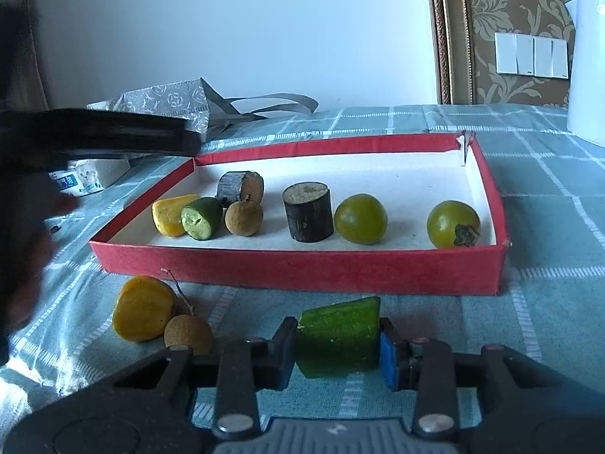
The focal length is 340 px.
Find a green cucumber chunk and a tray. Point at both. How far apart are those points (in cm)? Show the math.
Green cucumber chunk: at (339, 337), depth ≈ 12.5 cm
Tray: at (302, 266), depth ≈ 19.1 cm
Difference in the image plane ≈ 3.0 cm
Depth difference = 19.1 − 12.5 = 6.6 cm
Straight-line distance = √(difference in the image plane² + depth difference²) = √(3.0² + 6.6²) = 7.2 cm
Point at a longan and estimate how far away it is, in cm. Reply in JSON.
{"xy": [187, 333], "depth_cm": 16.3}
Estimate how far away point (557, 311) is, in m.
0.16
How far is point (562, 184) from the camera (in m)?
0.28
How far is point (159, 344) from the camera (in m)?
0.18
